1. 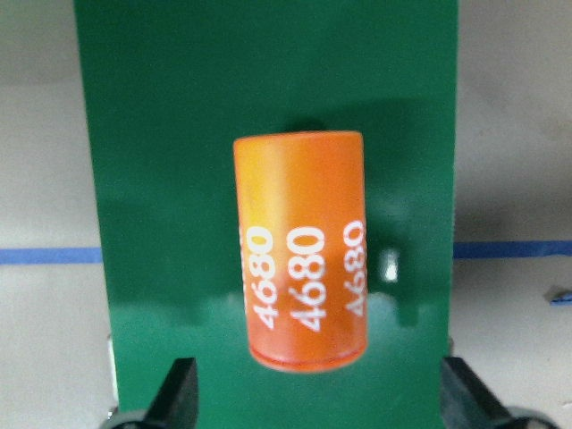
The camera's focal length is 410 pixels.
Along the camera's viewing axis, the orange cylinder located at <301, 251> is 137 mm out.
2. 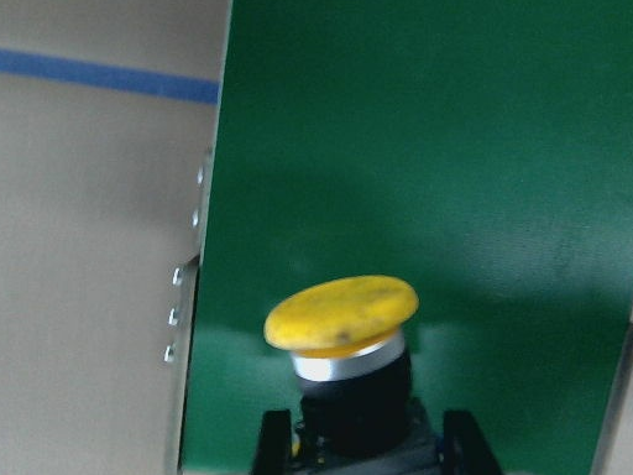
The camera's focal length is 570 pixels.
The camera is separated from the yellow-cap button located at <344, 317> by 144 mm.
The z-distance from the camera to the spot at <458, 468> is 136 mm.
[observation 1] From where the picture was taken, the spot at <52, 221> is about 249 mm away.
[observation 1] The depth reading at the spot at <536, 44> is 231 mm.
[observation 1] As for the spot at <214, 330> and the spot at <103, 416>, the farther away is the spot at <103, 416>.
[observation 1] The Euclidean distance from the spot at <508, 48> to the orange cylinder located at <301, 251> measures 184 mm.
